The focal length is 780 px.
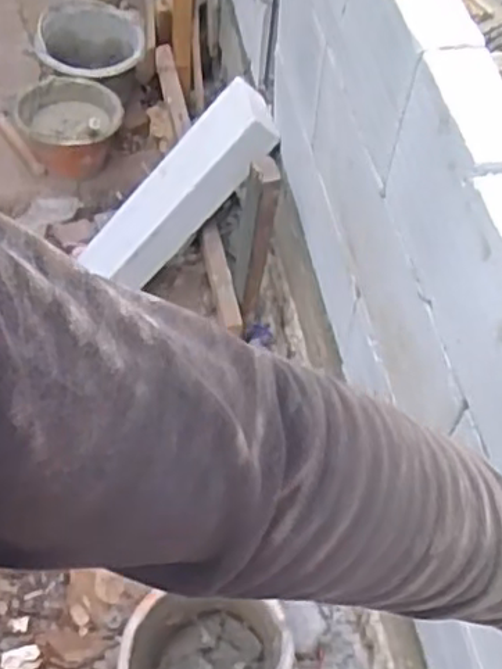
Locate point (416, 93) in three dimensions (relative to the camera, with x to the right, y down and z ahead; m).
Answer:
(0.179, -0.260, 0.821)

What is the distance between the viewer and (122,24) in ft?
7.18

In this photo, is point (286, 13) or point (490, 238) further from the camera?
point (286, 13)

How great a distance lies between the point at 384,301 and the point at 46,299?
30.37 inches

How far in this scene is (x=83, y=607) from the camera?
143.5 cm

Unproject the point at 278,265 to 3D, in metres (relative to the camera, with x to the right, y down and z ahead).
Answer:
(0.061, -0.152, 1.711)

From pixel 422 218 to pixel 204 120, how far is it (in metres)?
1.01

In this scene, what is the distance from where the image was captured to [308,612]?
4.691ft

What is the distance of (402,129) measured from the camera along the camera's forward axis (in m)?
0.87

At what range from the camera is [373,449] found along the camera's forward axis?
0.35m

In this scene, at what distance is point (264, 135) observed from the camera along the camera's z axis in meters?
1.57

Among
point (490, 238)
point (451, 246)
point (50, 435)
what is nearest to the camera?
point (50, 435)

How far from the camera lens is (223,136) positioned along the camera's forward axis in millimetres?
1694

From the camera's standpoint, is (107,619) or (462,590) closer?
(462,590)

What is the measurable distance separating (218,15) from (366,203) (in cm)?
129.1

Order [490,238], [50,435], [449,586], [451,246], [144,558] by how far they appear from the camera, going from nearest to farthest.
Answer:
1. [50,435]
2. [144,558]
3. [449,586]
4. [490,238]
5. [451,246]

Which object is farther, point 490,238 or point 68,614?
point 68,614

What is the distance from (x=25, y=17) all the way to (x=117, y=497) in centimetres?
250.0

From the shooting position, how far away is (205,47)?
7.322ft

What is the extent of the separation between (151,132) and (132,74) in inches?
6.80

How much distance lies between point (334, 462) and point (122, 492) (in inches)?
3.95

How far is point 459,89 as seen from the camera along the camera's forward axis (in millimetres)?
751

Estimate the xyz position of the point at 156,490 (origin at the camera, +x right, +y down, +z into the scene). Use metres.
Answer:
(-0.034, 0.056, 0.285)
